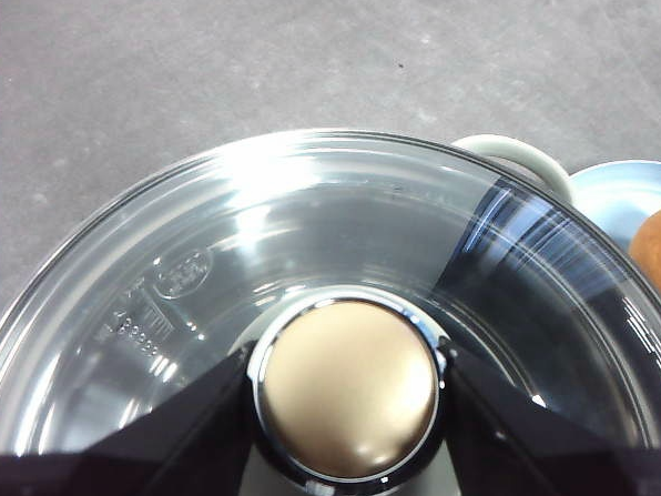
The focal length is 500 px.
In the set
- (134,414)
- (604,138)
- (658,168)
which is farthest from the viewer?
(604,138)

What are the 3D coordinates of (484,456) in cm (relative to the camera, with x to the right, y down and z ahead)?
(3.1, 4.2, 10.0)

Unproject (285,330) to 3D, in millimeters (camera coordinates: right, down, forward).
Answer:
(-10, 18, 110)

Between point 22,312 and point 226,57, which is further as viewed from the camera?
point 226,57

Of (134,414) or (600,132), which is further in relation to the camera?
(600,132)

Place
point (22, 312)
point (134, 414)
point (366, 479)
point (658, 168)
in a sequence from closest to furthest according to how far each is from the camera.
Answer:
point (366, 479) < point (22, 312) < point (134, 414) < point (658, 168)

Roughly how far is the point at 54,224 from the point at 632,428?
0.365 metres

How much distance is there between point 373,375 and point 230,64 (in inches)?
15.47

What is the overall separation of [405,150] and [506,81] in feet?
0.840

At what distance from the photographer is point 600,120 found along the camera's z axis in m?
0.402

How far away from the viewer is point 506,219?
20.6 cm

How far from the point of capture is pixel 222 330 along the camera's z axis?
0.728 ft

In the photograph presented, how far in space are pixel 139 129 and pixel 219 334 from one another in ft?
0.809

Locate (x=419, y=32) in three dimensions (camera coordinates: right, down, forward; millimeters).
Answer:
(81, -194, 455)

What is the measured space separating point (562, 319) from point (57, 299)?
192mm

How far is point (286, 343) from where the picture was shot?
0.109 m

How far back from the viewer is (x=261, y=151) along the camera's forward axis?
0.217 metres

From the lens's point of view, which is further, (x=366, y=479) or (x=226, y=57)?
(x=226, y=57)

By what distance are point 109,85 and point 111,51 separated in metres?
0.042

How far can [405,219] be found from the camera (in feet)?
0.723

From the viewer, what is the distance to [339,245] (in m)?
0.227

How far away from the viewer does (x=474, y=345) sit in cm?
21.5

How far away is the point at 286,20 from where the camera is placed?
465 mm
